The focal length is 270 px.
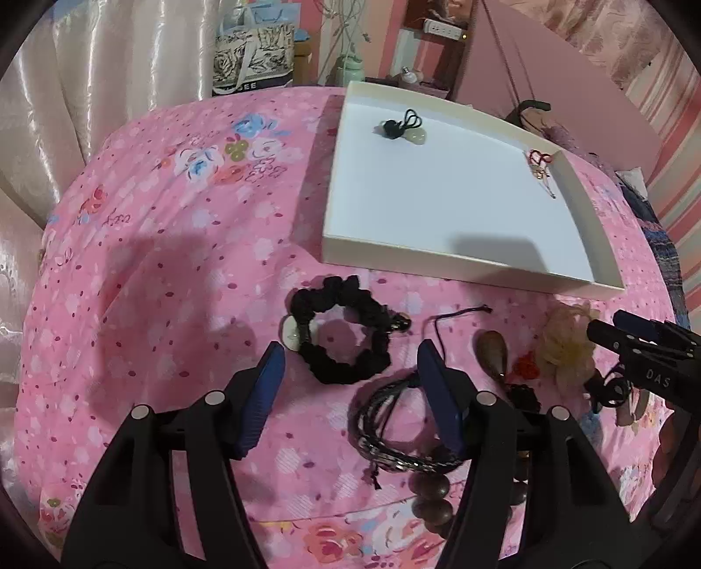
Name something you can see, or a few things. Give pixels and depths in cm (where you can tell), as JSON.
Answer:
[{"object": "red knot", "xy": [525, 366], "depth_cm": 16.3}, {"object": "black braided bracelet", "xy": [394, 420]}, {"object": "black scrunchie", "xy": [345, 333], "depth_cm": 16.6}, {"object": "wooden bead bracelet", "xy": [431, 495]}, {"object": "tray", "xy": [460, 266], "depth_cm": 17.3}]

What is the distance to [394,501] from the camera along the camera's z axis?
4.74 inches

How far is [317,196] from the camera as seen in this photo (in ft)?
0.687

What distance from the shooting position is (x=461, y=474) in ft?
0.428

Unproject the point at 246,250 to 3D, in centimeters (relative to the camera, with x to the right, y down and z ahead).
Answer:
(-7.3, -2.1, 17.9)

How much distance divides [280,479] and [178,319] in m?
0.117

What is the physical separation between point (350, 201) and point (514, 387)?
0.190 m

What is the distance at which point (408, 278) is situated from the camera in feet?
0.622

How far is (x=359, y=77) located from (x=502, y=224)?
35.58 inches

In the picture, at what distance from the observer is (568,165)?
271mm

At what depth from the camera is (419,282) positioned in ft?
0.621

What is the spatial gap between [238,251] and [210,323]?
2.11 inches

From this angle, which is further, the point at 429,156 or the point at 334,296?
the point at 429,156

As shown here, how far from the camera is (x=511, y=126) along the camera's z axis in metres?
0.276

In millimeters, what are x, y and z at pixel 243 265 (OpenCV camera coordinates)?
(-72, -10, 174)

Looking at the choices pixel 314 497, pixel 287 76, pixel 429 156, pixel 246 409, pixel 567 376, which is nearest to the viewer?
pixel 246 409

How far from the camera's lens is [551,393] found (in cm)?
15.9
